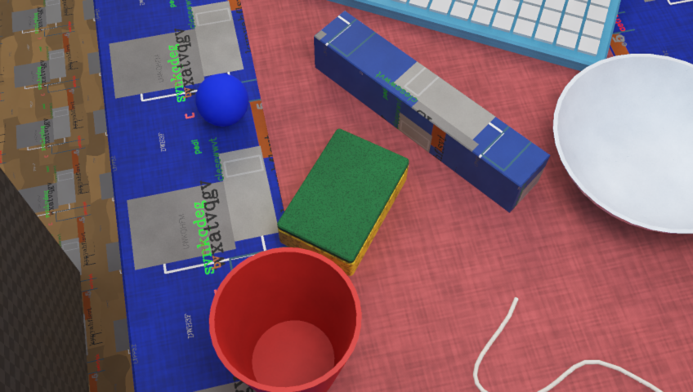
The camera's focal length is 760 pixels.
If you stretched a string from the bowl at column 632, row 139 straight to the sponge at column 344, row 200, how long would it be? 25 centimetres
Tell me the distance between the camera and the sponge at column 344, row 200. 56 centimetres
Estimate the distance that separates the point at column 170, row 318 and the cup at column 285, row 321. 8 centimetres
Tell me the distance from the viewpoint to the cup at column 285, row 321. 55 centimetres
